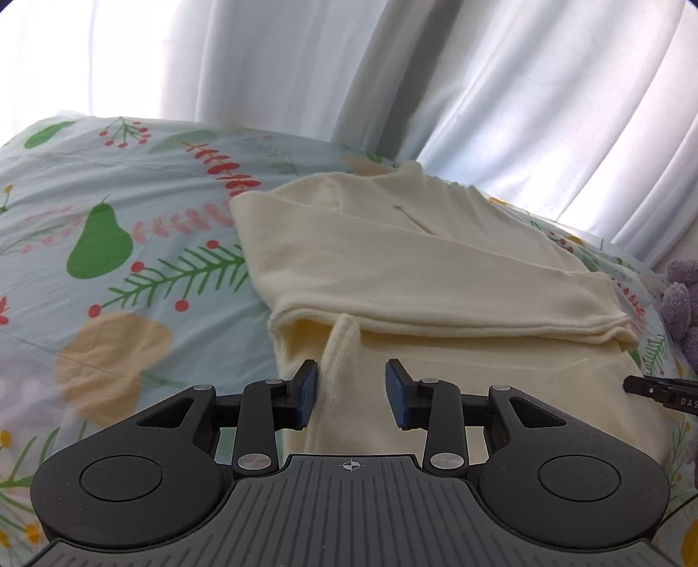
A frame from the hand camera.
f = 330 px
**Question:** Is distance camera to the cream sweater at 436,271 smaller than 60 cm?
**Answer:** yes

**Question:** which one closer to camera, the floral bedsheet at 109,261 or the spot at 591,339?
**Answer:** the floral bedsheet at 109,261

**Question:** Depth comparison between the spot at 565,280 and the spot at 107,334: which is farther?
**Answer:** the spot at 565,280

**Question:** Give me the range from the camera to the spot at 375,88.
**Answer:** 35.5 cm

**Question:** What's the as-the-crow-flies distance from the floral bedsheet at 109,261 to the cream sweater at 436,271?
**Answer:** 25.0 cm

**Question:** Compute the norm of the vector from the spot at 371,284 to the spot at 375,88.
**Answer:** 28.6 cm

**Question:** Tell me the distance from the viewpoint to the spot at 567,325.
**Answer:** 26.1 cm

